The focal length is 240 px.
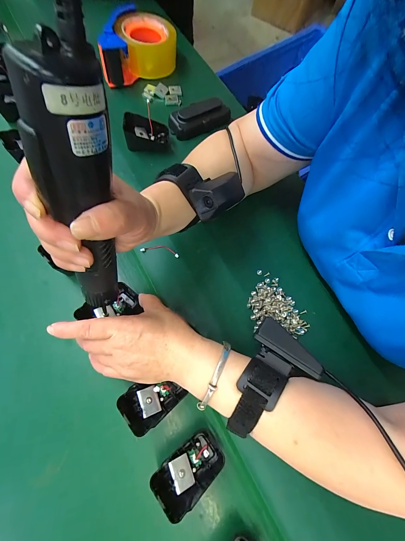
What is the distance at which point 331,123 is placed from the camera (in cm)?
22.2

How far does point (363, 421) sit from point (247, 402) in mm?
89

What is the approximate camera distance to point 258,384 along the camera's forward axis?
7.91 inches

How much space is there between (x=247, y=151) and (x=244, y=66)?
27.29 inches

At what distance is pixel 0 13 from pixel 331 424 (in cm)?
93.0

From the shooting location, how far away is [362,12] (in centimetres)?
18.0

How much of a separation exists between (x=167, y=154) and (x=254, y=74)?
673 mm

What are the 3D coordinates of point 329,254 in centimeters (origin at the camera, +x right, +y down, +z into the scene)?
(14.7, -1.8, 27.6)

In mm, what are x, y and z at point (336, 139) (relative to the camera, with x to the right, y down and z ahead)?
(125, -121, 223)

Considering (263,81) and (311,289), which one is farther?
(263,81)

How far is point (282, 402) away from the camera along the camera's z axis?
0.196m

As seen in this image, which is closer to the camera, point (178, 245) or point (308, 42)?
point (178, 245)

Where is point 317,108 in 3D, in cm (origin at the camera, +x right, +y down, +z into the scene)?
(10.8, -15.3, 22.7)

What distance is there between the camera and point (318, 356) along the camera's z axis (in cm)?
31.4

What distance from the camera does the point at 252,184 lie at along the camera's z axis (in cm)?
32.4

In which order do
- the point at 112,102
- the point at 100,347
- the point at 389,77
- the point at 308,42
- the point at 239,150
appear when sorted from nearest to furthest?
the point at 389,77
the point at 100,347
the point at 239,150
the point at 112,102
the point at 308,42

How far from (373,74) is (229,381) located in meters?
0.269

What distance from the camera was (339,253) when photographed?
262 millimetres

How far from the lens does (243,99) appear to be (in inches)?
34.47

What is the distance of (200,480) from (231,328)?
0.159 meters

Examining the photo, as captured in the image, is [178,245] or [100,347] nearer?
[100,347]

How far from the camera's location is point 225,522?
0.248 metres

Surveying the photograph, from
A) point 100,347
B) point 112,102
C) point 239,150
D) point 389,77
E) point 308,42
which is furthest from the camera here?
point 308,42
